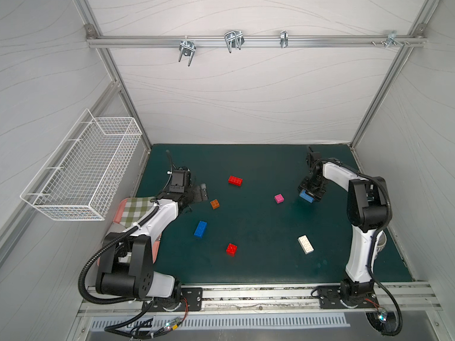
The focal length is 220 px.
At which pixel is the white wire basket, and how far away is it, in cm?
(74, 183), 67.8 cm
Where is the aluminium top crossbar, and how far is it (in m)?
(91, 40), 0.779 m
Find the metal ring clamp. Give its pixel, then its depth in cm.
(284, 41), 79.9 cm
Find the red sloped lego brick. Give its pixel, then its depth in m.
(237, 181), 1.068 m
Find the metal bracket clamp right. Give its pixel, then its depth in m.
(391, 38), 0.785 m
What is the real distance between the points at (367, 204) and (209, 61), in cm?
78.2
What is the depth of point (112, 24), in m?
0.803
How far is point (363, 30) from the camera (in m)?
0.829
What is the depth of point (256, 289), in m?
0.782
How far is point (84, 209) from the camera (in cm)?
55.9
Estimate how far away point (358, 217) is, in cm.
56.9
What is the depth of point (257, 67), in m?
0.925
